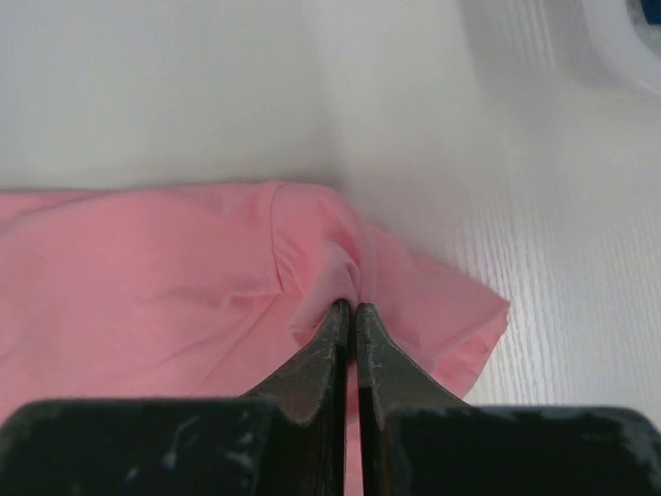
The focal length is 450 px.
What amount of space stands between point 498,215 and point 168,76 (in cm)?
21.4

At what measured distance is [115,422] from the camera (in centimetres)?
3.5

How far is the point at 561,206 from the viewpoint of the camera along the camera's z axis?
0.795 ft

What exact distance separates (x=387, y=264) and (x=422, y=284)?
23 mm

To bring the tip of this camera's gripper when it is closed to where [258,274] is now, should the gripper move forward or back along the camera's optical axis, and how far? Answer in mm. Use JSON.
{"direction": "forward", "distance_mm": 117}

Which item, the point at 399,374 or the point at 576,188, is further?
the point at 576,188

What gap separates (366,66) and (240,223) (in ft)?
0.38

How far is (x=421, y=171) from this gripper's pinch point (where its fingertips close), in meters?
0.13

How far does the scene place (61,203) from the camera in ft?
0.95

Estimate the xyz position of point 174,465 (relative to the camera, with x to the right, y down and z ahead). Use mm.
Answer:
(-11, 15, 32)

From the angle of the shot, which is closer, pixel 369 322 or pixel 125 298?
pixel 369 322

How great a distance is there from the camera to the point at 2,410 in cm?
29.9

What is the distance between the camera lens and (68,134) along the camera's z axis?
291 millimetres

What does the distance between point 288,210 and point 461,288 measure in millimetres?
107

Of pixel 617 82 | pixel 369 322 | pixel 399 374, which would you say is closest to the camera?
pixel 399 374

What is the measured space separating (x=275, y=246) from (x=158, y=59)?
0.14 metres

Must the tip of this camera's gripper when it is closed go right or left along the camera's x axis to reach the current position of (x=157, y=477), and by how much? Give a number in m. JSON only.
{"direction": "left", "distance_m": 0.020}

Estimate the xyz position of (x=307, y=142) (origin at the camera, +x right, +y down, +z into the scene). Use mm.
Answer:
(-13, -62, 266)

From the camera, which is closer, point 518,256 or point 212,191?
point 518,256

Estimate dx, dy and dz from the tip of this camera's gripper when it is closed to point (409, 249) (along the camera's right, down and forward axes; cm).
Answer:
(3.7, -2.1, 10.7)

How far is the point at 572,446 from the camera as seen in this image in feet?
0.10

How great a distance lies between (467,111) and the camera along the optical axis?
25.0 cm

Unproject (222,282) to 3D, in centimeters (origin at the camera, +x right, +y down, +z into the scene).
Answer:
(-6.3, 2.1, 27.1)

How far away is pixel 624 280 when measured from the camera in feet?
0.78

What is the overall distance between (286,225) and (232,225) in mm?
34

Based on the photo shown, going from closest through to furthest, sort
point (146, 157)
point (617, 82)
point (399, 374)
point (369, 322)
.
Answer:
point (399, 374), point (369, 322), point (617, 82), point (146, 157)

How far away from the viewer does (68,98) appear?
291mm
